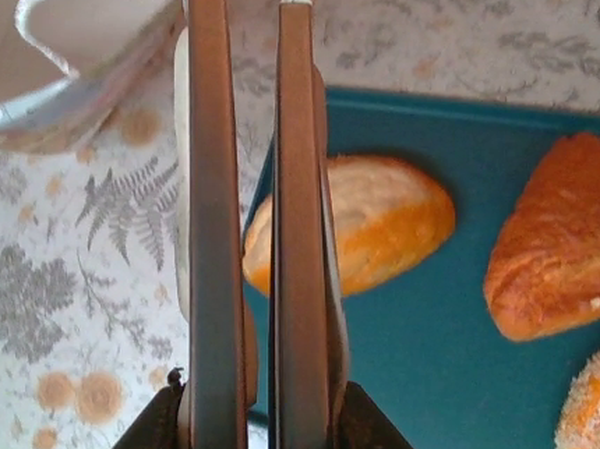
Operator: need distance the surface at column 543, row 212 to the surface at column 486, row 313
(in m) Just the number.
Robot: 0.077
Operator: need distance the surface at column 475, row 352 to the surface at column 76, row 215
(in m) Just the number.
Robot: 0.342
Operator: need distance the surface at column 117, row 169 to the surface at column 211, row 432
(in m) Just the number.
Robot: 0.440
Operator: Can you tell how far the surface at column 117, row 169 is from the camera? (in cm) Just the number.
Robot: 47.7
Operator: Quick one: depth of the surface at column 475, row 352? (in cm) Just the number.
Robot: 37.2
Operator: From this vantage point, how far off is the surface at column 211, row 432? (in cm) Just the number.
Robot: 7.2
